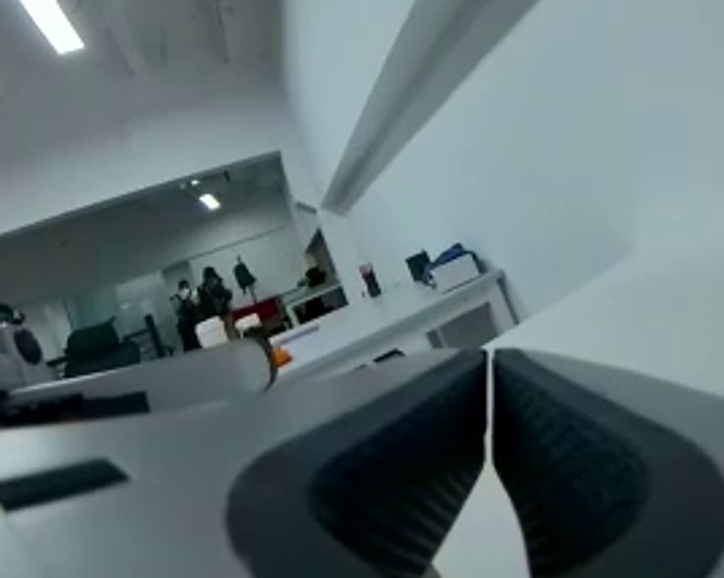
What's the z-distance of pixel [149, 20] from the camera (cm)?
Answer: 285.9
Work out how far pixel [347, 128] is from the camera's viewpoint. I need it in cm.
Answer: 173.2
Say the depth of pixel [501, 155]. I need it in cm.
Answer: 98.1
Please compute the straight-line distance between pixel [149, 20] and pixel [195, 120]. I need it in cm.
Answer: 98.4
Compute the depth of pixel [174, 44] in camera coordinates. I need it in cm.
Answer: 329.2
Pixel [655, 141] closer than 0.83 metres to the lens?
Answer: yes
